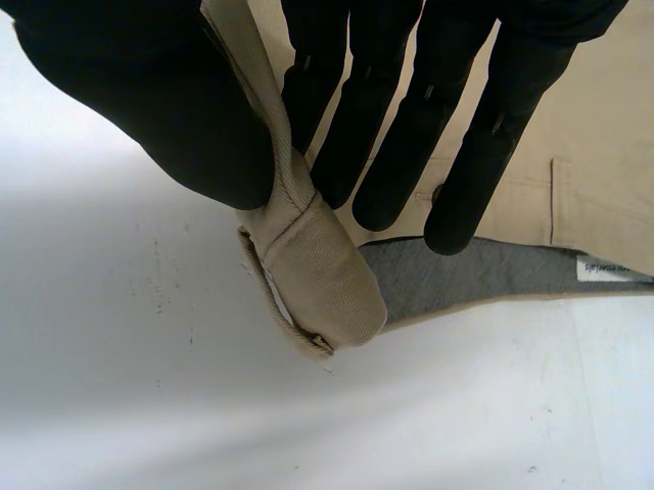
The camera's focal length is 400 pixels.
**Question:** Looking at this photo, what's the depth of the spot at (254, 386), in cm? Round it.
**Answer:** 18

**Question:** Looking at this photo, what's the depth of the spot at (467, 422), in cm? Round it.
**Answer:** 21

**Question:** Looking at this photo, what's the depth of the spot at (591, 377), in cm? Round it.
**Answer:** 25

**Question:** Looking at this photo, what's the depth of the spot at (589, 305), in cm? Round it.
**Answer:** 25

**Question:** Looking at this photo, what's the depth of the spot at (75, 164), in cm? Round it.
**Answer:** 17

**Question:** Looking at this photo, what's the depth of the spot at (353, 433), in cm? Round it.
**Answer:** 19

